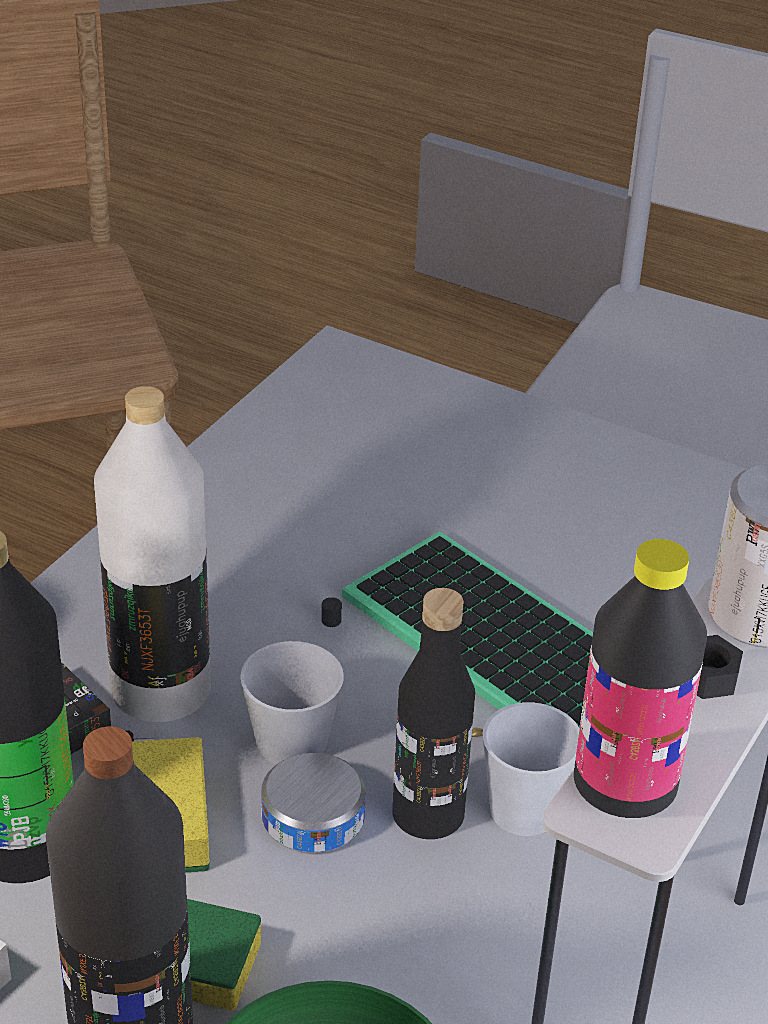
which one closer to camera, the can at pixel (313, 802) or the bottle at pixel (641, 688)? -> the bottle
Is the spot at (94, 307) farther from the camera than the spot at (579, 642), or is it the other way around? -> the spot at (94, 307)
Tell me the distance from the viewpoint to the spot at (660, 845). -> 112 cm
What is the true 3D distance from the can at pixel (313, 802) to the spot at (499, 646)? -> 27 cm
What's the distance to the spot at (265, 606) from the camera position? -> 171 cm
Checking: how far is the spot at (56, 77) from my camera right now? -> 255 cm
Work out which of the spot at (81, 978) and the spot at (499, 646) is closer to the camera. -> the spot at (81, 978)
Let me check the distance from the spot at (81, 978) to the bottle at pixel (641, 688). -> 43 cm
